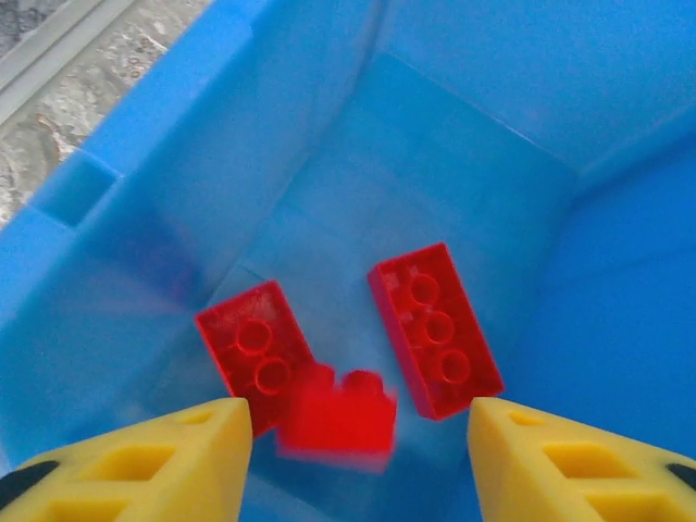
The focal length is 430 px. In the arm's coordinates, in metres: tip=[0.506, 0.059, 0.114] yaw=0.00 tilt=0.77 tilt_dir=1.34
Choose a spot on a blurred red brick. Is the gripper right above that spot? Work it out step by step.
Blurred red brick: at (335, 413)
Where the gripper would land: (329, 412)
Error right in the image ≈ 0.002 m
Error up in the image ≈ 0.000 m
Image right, in the arm's axes = (cos(yaw), sin(yaw)) = (cos(0.00), sin(0.00)) = (1.000, 0.000)
Image up, in the arm's axes = (-sin(yaw), cos(yaw)) = (0.000, 1.000)
Move = error right · image right + error up · image up = 0.002 · (1.000, 0.000) + 0.000 · (0.000, 1.000) = (0.002, 0.000) m
Target = tip + move = (0.506, 0.059) + (0.002, 0.000) = (0.508, 0.059) m
Length of the move = √(0.002² + 0.000²) = 0.002 m
Lined up (within 0.02 m)? 0.002 < 0.02, so yes
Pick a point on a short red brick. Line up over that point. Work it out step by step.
Short red brick: at (256, 350)
Where the gripper would land: (329, 412)
Error right in the image ≈ -0.024 m
Error up in the image ≈ 0.021 m
Image right, in the arm's axes = (cos(yaw), sin(yaw)) = (cos(0.00), sin(0.00)) = (1.000, 0.000)
Image up, in the arm's axes = (-sin(yaw), cos(yaw)) = (0.000, 1.000)
Move = error right · image right + error up · image up = -0.024 · (1.000, 0.000) + 0.021 · (0.000, 1.000) = (-0.024, 0.021) m
Target = tip + move = (0.506, 0.059) + (-0.024, 0.021) = (0.482, 0.080) m
Length of the move = √((-0.024)² + 0.021²) = 0.032 m
Lined up before moving (within 0.02 m)? 0.032 ≥ 0.02, so no
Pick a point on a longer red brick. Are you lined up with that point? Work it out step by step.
Longer red brick: at (435, 330)
Where the gripper would land: (329, 412)
Error right in the image ≈ 0.045 m
Error up in the image ≈ 0.030 m
Image right, in the arm's axes = (cos(yaw), sin(yaw)) = (cos(0.00), sin(0.00)) = (1.000, 0.000)
Image up, in the arm's axes = (-sin(yaw), cos(yaw)) = (0.000, 1.000)
Move = error right · image right + error up · image up = 0.045 · (1.000, 0.000) + 0.030 · (0.000, 1.000) = (0.045, 0.030) m
Target = tip + move = (0.506, 0.059) + (0.045, 0.030) = (0.551, 0.089) m
Length of the move = √(0.045² + 0.030²) = 0.054 m
Lined up (within 0.02 m)? 0.054 ≥ 0.02, so no
